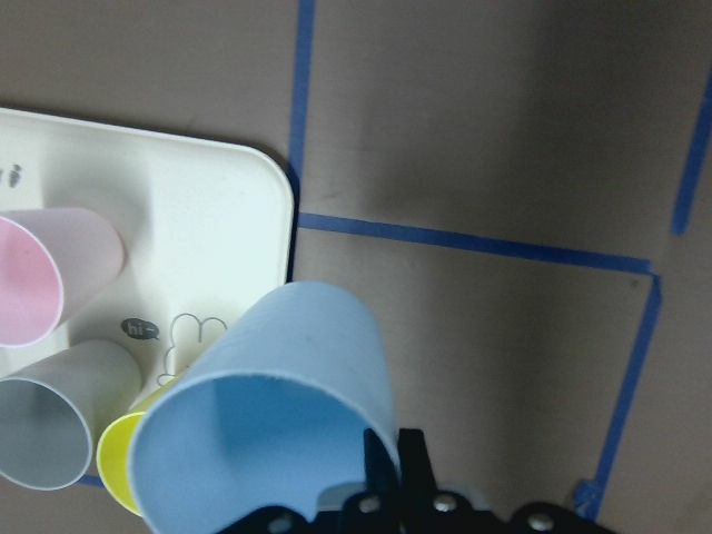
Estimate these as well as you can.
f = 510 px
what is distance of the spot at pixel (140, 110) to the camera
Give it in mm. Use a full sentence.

The spot at pixel (140, 110) sits 327 mm from the camera.

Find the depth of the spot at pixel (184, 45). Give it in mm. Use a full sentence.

From the lens, the spot at pixel (184, 45) is about 313 mm away.

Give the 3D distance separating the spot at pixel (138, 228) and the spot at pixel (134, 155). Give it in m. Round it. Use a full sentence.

distance from the spot at pixel (138, 228) to the spot at pixel (134, 155) is roughly 0.05 m

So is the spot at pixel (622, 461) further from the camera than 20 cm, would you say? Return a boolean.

true

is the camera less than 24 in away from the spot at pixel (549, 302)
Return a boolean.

true

